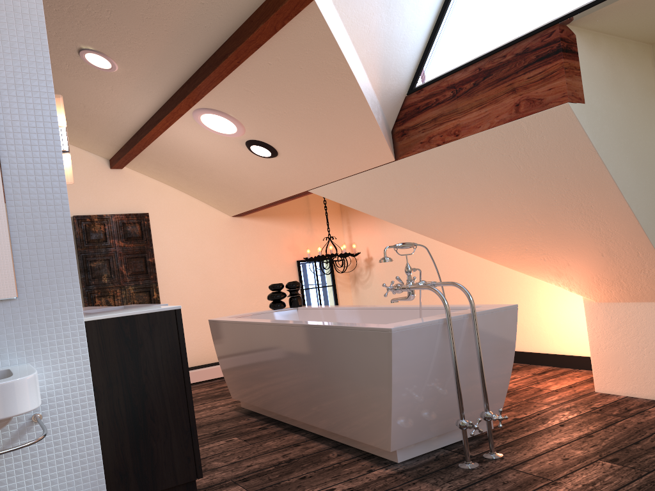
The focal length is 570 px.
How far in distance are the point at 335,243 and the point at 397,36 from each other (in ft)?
11.3

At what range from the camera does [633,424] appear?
9.18ft

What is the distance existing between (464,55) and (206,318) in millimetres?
3505

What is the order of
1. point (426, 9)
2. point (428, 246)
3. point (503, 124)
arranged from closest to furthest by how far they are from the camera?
point (503, 124), point (426, 9), point (428, 246)

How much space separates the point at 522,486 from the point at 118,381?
1587 millimetres

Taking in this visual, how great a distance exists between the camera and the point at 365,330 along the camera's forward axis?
250 cm

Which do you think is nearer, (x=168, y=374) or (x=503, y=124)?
(x=168, y=374)

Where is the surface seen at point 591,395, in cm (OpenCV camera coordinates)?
(159, 76, 340)

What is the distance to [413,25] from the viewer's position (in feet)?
10.2

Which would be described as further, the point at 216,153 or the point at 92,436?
the point at 216,153

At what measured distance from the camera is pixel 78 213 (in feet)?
16.2

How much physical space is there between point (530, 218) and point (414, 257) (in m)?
2.32

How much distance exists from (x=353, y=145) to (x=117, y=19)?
1.49 meters

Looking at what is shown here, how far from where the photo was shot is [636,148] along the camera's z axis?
9.24 feet

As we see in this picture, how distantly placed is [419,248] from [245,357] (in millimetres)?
2401

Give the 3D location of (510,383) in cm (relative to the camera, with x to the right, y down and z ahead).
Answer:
(127, 80, 393)

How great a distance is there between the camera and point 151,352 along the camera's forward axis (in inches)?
80.3

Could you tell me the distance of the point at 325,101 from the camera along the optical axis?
3177 mm

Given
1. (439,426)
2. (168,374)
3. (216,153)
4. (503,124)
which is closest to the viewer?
(168,374)

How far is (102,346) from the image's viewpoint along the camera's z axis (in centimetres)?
195

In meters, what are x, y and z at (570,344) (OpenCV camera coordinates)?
(1.79, 0.57, 4.18)

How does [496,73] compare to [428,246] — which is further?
[428,246]

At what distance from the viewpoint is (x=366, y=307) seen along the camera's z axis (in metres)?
3.65
